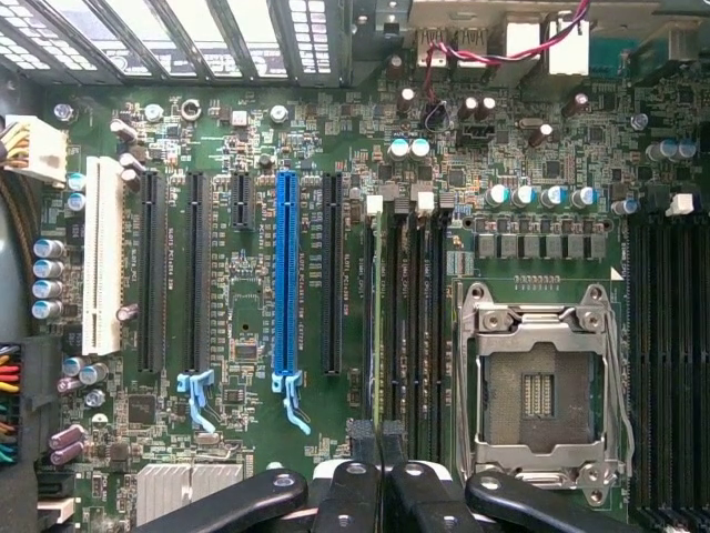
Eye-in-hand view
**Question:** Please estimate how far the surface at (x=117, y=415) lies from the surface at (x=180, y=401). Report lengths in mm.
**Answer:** 30 mm

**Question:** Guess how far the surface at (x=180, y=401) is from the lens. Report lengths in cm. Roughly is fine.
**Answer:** 20 cm

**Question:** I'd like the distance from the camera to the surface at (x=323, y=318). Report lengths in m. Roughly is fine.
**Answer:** 0.20 m

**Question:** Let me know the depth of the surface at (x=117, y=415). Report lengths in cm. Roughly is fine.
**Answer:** 20 cm

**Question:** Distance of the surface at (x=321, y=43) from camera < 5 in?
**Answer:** No

